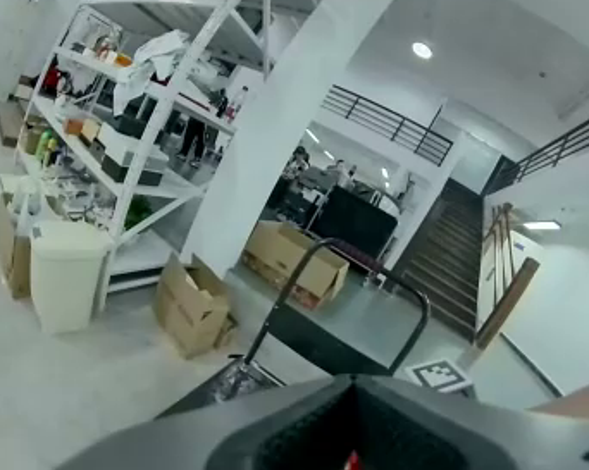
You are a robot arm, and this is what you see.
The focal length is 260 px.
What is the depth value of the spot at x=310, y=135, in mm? 8125 mm.
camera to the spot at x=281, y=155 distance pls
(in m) 1.450 m.
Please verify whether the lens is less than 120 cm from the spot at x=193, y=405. Yes.
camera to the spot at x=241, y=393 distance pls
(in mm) 910 mm.
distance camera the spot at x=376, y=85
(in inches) 267.9 in.
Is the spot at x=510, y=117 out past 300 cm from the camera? Yes.
